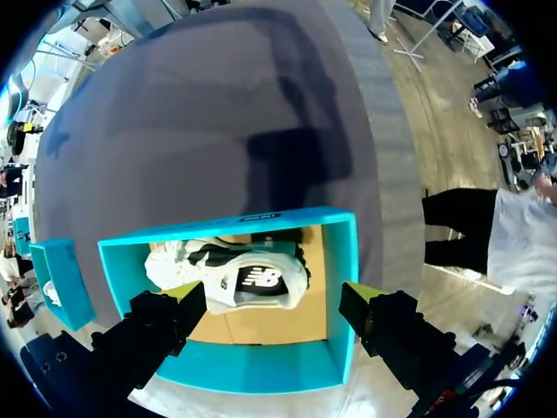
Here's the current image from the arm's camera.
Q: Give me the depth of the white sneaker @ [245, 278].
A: roughly 0.283 m
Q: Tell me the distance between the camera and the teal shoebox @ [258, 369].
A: roughly 0.269 m
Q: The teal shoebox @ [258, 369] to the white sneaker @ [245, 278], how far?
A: roughly 0.200 m
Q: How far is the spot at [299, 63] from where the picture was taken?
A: roughly 0.313 m
